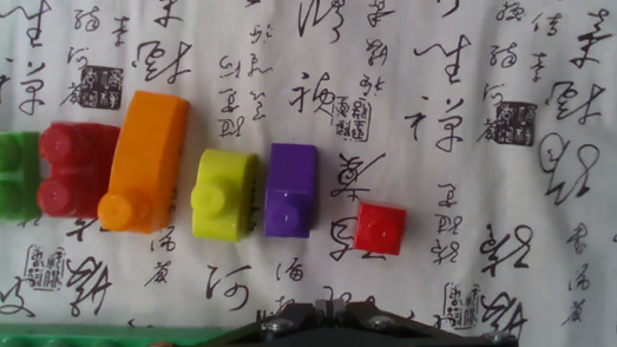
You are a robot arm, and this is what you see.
The range from the camera to pixel (99, 155) is 36.5 centimeters.
Of the two, pixel (43, 27) and pixel (44, 204), the farther is pixel (43, 27).
Pixel (575, 286) sits 37.6 centimeters from the camera.
Pixel (248, 230) has a depth from the camera of 38.9 centimeters.
